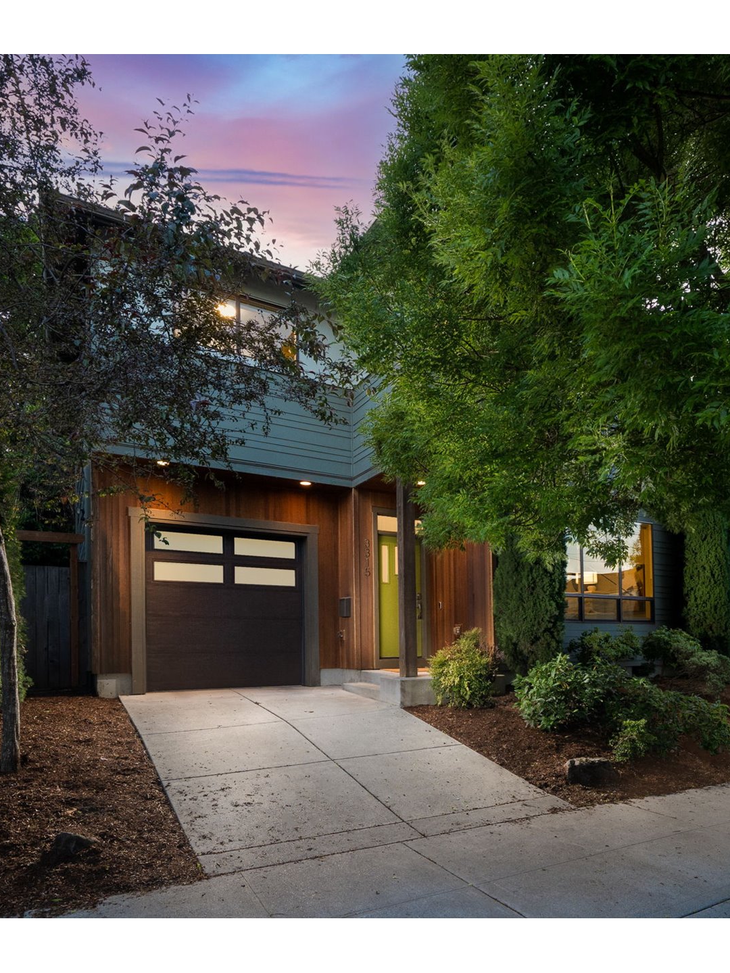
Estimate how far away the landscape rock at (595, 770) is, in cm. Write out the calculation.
Opposite edges: (565, 773), (618, 773)
Physical span ~ 40.8 cm
Span in pixels = 618 - 565 = 53 px
Focal length ~ 720 px
Distance = focal length * physical span / span in pixels = 720 * 40.8 / 53 = 554.3 cm
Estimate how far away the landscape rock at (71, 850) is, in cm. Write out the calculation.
Opposite edges: (42, 864), (92, 838)
Physical span ~ 28.6 cm
Span in pixels = sqrt((92 - 42)**2 + (864 - 838)**2) = 56 px
Distance = focal length * physical span / span in pixels = 720 * 28.6 / 56 = 367.7 cm
